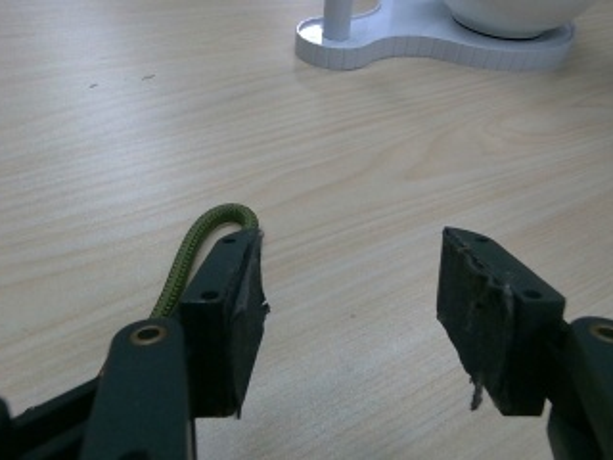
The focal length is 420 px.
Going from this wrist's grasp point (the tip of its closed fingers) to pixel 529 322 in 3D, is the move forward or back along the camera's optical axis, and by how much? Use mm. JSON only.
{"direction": "back", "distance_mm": 44}

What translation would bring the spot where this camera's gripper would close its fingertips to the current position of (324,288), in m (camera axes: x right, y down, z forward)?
(-0.006, 0.016, 0.052)

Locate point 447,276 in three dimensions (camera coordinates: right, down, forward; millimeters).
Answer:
(33, 11, 97)

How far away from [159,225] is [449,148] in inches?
6.35

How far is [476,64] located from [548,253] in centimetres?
18.6

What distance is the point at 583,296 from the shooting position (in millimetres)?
170

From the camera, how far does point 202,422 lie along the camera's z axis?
5.04 inches

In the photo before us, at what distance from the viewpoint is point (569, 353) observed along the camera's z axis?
64 millimetres

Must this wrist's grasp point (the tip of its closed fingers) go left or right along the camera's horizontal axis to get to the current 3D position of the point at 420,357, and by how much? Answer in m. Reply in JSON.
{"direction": "right", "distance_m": 0.028}

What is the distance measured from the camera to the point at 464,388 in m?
0.140

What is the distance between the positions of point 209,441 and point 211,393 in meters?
0.062

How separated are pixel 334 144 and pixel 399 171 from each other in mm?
40

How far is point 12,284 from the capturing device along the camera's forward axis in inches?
6.22

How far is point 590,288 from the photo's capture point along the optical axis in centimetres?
17.2

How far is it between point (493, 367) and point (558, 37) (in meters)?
0.350

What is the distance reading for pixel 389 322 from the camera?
15.6 centimetres

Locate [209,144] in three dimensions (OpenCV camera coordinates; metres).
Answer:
(-0.052, -0.046, 0.224)

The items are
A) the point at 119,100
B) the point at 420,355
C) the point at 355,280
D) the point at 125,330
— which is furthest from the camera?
the point at 119,100

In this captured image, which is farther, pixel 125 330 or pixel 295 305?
pixel 295 305

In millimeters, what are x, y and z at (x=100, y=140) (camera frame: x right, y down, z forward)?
(-108, -47, 221)

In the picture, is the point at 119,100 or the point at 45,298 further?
the point at 119,100

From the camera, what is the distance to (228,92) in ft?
0.863

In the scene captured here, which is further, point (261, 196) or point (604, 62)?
point (604, 62)

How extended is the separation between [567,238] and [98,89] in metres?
0.274

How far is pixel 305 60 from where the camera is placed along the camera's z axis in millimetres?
298

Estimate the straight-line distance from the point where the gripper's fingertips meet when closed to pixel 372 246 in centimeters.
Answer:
7.0

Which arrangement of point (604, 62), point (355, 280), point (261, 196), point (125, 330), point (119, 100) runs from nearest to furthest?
point (125, 330), point (355, 280), point (261, 196), point (119, 100), point (604, 62)
